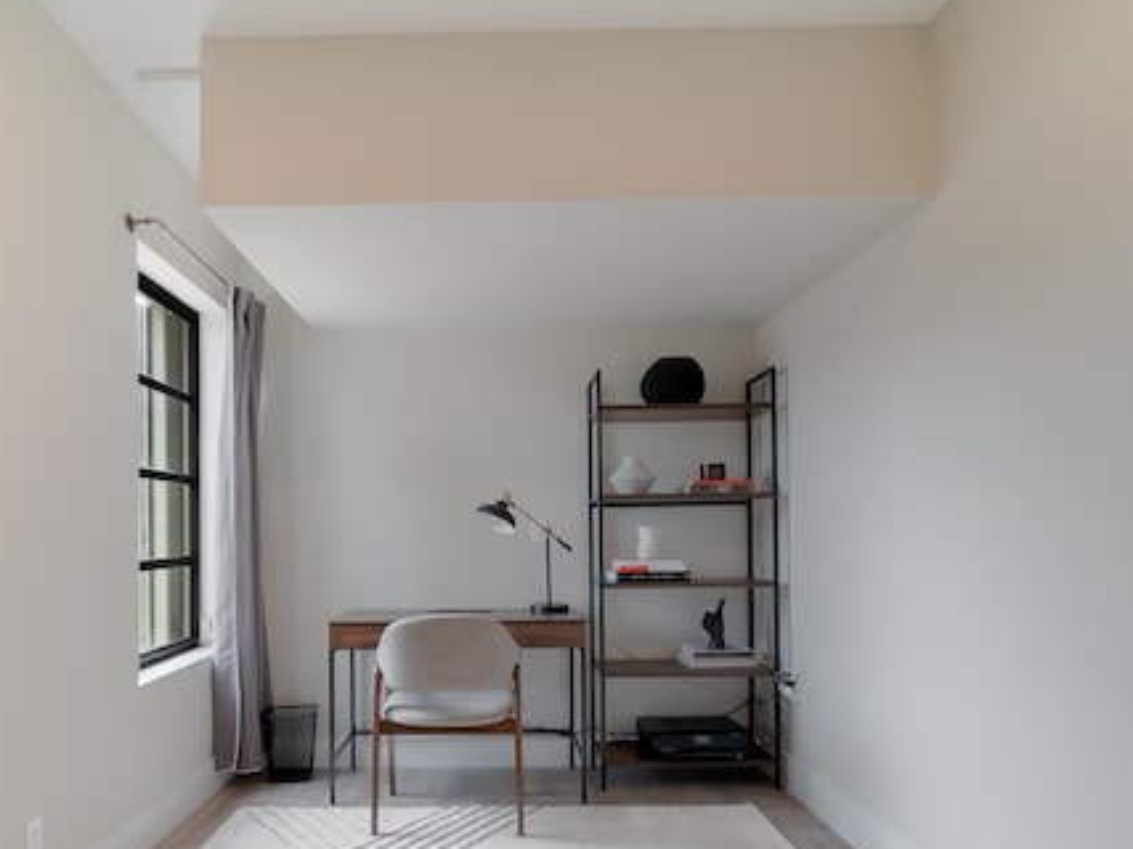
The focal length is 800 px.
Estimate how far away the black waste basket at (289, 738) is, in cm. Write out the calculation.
Opposite edges: (289, 703), (289, 782)
True size ≈ 34.8 cm
Apparent size = 782 - 703 = 79 px
Distance = focal length * true size / apparent size = 800 * 34.8 / 79 = 352.4 cm
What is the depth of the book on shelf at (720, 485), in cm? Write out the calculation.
Opposite edges: (685, 487), (753, 484)
True size ≈ 29.5 cm
Apparent size = sqrt((753 - 685)^2 + (487 - 484)^2) = 68 px
Distance = focal length * true size / apparent size = 800 * 29.5 / 68 = 347.1 cm
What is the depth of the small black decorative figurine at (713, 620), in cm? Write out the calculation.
Opposite edges: (719, 598), (719, 650)
True size ≈ 23.3 cm
Apparent size = 650 - 598 = 52 px
Distance = focal length * true size / apparent size = 800 * 23.3 / 52 = 358.5 cm
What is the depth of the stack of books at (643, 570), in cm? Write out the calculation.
Opposite edges: (606, 571), (689, 569)
True size ≈ 35.7 cm
Apparent size = sqrt((689 - 606)^2 + (571 - 569)^2) = 83 px
Distance = focal length * true size / apparent size = 800 * 35.7 / 83 = 344.1 cm
